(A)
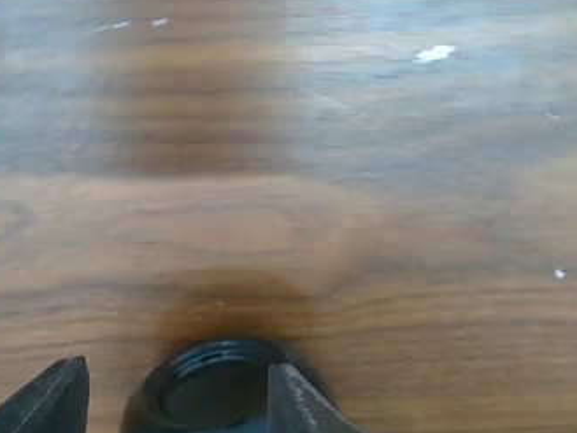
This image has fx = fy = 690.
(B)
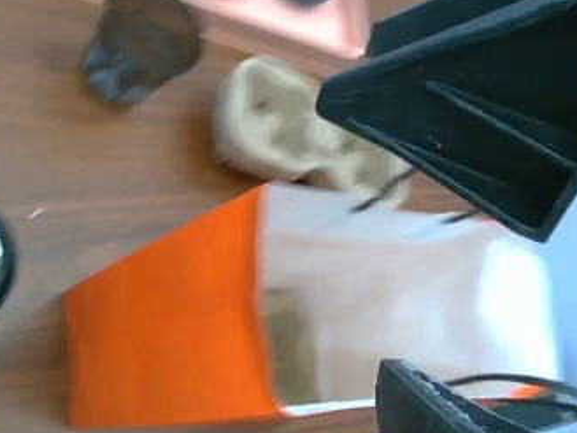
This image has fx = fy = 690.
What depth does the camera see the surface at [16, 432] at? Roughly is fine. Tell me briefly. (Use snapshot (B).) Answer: The depth at the surface at [16, 432] is 47 cm.
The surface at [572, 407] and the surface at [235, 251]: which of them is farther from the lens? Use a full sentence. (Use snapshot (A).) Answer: Comparing the surface at [572, 407] with the surface at [235, 251], the object at greater depth is the surface at [572, 407].
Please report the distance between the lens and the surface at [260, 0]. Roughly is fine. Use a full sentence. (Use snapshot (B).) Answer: The distance between the camera and the surface at [260, 0] comes out to 74 cm.
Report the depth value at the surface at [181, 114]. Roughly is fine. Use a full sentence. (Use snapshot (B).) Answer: The distance between the camera and the surface at [181, 114] comes out to 65 cm.
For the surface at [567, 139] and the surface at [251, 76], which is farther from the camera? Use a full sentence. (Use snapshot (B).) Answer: Measured from the camera, the farther of the surface at [567, 139] and the surface at [251, 76] is the surface at [251, 76].
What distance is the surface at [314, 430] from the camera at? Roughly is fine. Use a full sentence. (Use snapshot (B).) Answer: The image puts the surface at [314, 430] at a depth of 64 cm.
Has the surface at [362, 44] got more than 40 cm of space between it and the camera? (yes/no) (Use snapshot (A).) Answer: No.
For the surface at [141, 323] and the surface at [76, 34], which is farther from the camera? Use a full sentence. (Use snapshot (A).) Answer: Comparing how far the surface at [141, 323] and the surface at [76, 34] are from the camera, the farther is the surface at [141, 323].
